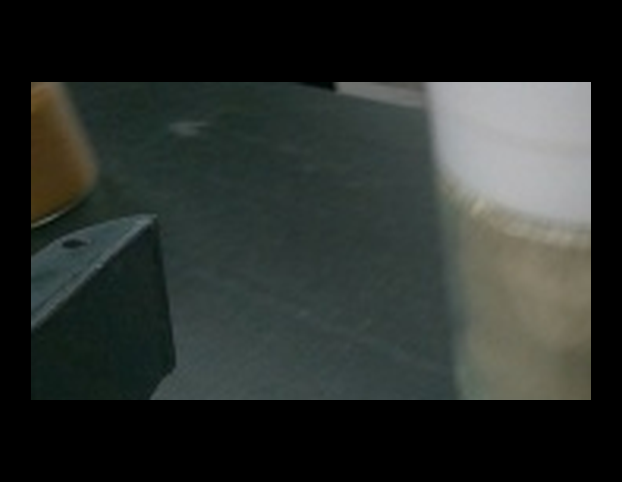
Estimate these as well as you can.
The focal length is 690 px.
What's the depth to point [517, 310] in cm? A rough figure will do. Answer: roughly 16 cm
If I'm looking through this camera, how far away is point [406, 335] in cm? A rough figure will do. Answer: roughly 24 cm
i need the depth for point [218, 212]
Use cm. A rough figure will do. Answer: roughly 32 cm
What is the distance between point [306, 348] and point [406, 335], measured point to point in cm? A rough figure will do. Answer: roughly 4 cm
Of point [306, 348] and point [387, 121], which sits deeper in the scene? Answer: point [387, 121]
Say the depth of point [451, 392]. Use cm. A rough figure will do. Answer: roughly 22 cm
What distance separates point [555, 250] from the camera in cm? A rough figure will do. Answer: roughly 14 cm
